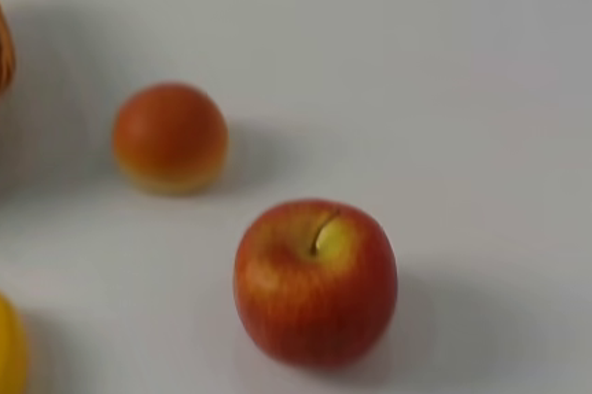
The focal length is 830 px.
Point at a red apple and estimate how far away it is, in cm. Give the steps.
Position in the image: (315, 284)
Edge pixels: (315, 199), (315, 368)
Size in pixels = 368 - 199 = 169 px
Actual size ≈ 7.9 cm
Depth = focal length × actual size / size in pixels = 830 × 7.9 / 169 = 38.8 cm
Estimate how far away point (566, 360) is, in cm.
41.6
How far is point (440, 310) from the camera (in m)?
0.434
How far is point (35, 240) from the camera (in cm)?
46.5
